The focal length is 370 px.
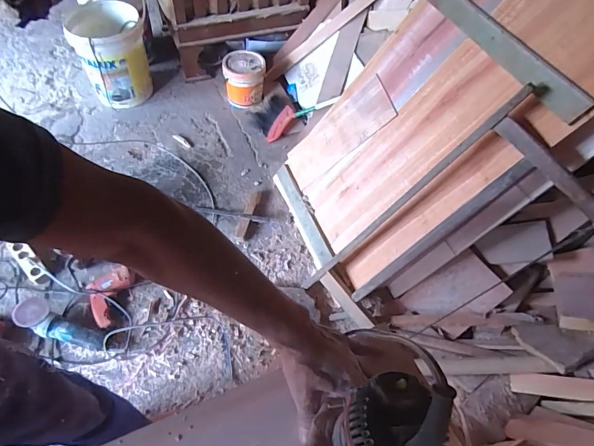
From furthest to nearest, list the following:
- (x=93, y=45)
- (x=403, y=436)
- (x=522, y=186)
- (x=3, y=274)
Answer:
1. (x=93, y=45)
2. (x=3, y=274)
3. (x=522, y=186)
4. (x=403, y=436)

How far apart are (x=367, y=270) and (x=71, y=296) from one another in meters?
0.990

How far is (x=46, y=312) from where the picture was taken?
110.6 centimetres

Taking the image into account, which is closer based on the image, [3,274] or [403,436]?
[403,436]

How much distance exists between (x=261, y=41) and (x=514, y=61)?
1.322 m

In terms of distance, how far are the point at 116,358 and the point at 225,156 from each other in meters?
0.926

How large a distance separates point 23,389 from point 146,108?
1.483 meters

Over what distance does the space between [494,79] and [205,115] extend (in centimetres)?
122.5

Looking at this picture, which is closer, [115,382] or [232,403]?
[232,403]

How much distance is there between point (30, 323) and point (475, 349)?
1359 mm

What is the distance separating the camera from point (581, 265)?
1.236m

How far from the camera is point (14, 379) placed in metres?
0.535

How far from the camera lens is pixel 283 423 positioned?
45.4cm

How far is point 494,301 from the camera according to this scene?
4.007ft

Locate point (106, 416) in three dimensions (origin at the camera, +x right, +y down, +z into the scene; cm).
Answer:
(-38.0, 38.4, 72.8)

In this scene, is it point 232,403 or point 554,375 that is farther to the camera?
point 554,375

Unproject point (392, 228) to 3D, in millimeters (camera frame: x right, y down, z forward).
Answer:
(296, 16, 1183)

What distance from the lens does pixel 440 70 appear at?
44.43 inches

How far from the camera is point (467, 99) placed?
1.067 m

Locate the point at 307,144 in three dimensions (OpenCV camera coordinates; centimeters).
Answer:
(3.8, -31.1, 149.3)

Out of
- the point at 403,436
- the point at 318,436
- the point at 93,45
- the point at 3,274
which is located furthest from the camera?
the point at 93,45

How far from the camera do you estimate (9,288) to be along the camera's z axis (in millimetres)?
1206

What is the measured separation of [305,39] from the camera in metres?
1.881
